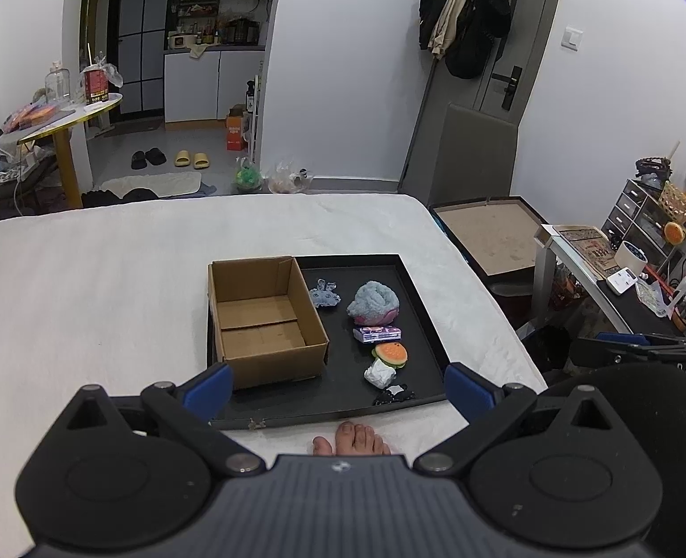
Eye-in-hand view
[request] How much further away from here is the flat black rectangular tray @ <417, 304> than the point at <362, 430>? Answer in m. Tell me briefly.
[reply] Estimated 0.193 m.
[request] Looking at this photo, would you say the point at <171, 361> is nearer to the camera than the white bed @ <99, 279>?
[reply] yes
[request] Is the separation between the point at <78, 136> and the camera under 0.9 m?
[reply] no
[request] Of the point at <591, 318> and the point at <210, 106>, which one is farther from the camera? Tell me briefly.
[reply] The point at <210, 106>.
[request] The point at <329, 225> closer than the point at <313, 140>?
[reply] yes
